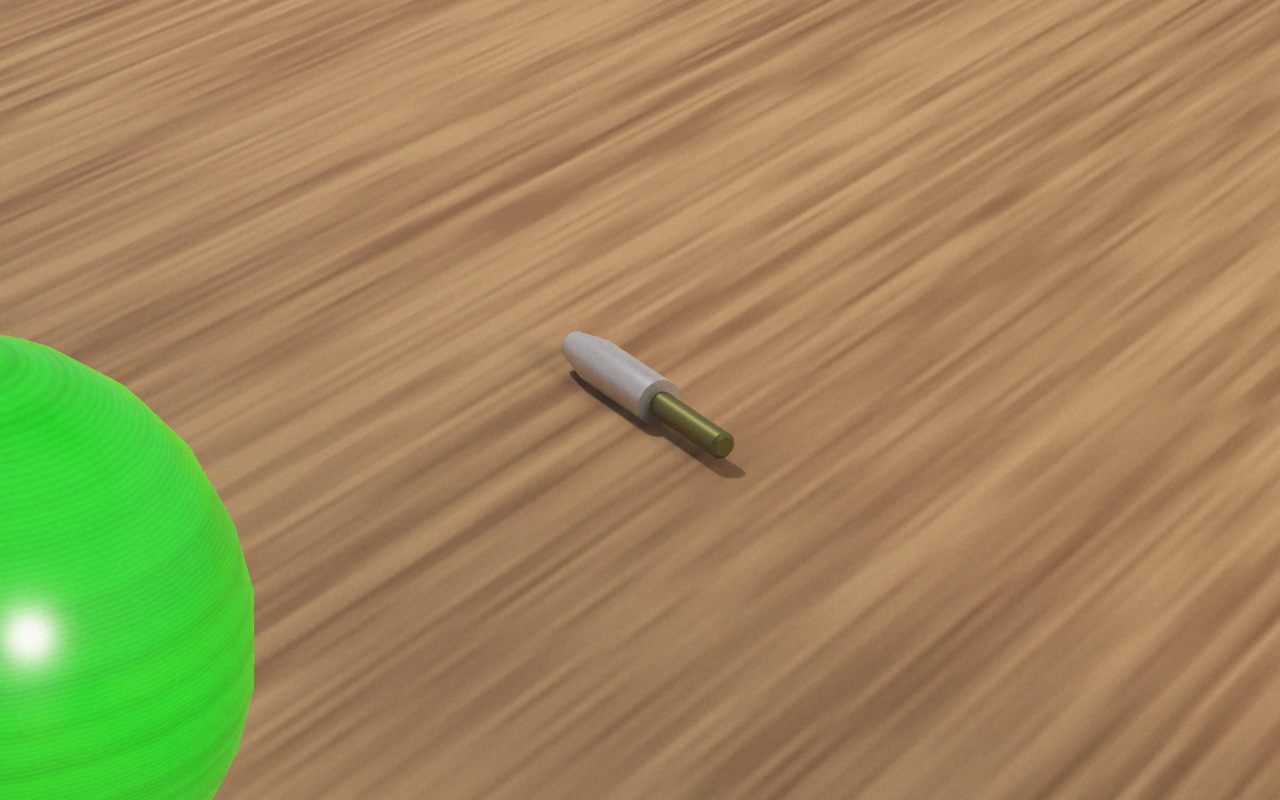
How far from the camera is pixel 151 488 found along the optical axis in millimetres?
366

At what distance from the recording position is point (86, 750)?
35.5 centimetres

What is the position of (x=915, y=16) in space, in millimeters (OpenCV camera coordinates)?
(55, -77, 718)

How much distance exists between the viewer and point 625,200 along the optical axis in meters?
0.613

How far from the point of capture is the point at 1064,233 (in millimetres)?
604

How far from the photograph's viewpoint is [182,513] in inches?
14.48

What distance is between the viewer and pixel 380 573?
1.562 feet

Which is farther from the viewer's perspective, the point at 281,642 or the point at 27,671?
the point at 281,642

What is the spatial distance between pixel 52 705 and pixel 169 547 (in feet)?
0.070

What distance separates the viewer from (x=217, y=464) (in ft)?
1.664

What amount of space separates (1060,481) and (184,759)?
7.11 inches

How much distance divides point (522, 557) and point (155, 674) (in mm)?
127

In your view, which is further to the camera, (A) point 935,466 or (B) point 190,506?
(A) point 935,466

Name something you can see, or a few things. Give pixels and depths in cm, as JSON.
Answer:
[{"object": "plug", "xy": [641, 391], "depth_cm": 52.1}]

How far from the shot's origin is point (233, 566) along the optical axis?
375 millimetres

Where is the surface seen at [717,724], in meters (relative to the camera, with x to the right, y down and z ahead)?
(0.009, 0.040, 0.440)

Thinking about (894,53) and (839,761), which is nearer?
(839,761)
